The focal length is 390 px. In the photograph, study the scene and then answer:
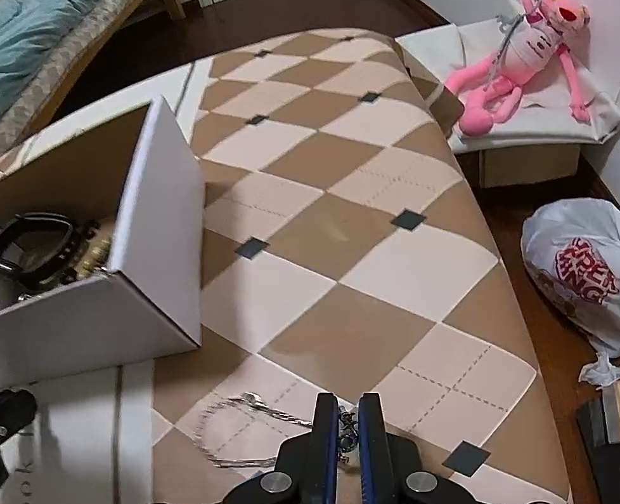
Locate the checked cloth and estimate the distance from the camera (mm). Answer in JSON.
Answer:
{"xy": [350, 192], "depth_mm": 219}

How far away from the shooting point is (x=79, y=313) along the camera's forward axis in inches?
5.47

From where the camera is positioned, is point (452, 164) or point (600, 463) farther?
point (600, 463)

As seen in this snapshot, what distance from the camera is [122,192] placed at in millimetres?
239

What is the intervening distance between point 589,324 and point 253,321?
22.35 inches

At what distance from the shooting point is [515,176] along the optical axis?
653mm

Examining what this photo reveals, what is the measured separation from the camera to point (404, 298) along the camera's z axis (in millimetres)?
174

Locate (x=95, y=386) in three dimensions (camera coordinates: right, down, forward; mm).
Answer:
(-118, 67, 180)

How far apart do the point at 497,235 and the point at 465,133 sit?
0.788 feet

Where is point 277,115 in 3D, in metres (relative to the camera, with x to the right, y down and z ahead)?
(-0.025, -0.102, 0.279)

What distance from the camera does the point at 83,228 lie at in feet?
0.809

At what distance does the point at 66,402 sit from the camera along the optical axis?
0.177 meters

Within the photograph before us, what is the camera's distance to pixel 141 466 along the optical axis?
0.151 m

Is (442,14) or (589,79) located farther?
(442,14)

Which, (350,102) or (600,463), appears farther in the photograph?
(600,463)

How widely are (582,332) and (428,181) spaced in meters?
0.544

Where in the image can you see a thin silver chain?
(239, 463)

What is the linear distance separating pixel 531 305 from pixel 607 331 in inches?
5.86

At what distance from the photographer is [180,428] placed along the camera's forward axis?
0.159m
